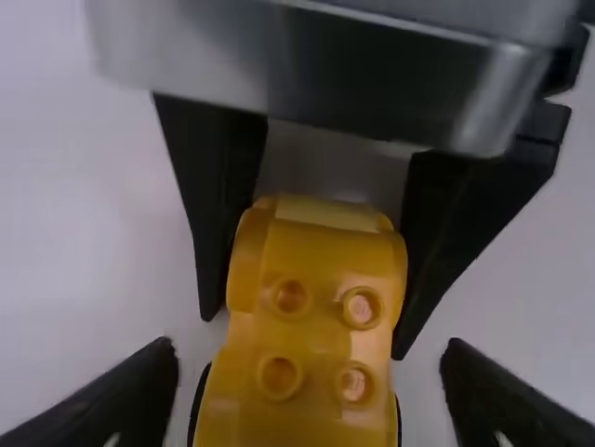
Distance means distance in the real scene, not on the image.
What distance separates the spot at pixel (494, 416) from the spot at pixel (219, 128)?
Approximately 3.4 in
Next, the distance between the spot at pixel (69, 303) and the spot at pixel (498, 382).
Approximately 5.5 in
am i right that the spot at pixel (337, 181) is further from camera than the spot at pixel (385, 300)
Yes
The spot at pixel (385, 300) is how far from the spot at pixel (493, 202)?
Approximately 1.5 in
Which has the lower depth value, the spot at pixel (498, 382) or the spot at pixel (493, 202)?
The spot at pixel (498, 382)
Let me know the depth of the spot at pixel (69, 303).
Approximately 5.2 in
